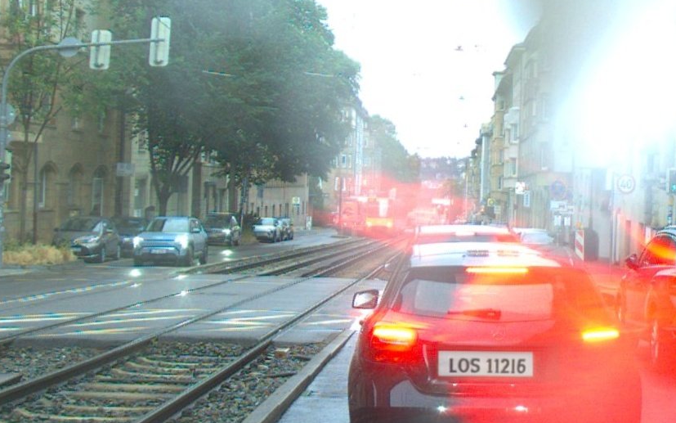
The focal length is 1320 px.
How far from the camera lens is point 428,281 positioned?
760 centimetres

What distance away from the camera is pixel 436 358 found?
24.8 feet

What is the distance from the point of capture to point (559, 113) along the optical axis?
72.3 meters

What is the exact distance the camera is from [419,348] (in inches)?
295

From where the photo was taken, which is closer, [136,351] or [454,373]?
[454,373]

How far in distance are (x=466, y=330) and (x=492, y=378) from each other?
0.99 ft

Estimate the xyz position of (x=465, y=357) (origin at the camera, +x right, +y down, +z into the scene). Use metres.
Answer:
(0.73, 0.79, 7.48)

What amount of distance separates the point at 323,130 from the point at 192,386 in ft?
215

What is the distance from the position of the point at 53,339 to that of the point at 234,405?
18.3 feet

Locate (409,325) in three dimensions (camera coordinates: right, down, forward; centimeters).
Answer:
(41, 62, 758)

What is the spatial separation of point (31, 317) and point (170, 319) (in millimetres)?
1959

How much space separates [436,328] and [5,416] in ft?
16.8

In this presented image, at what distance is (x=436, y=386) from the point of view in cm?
753

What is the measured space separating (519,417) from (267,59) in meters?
52.2

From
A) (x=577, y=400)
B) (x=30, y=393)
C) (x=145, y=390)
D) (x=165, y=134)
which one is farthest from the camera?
(x=165, y=134)

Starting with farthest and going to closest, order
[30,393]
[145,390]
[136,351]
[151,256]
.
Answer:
[151,256]
[136,351]
[145,390]
[30,393]

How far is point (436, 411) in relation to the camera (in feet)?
25.0

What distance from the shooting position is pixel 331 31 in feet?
261

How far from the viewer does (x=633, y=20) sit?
47.6 meters

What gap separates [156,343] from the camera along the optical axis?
667 inches

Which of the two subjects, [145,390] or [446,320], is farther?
[145,390]

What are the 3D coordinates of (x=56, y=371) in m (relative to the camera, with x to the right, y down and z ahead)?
(-3.03, 1.65, 14.77)
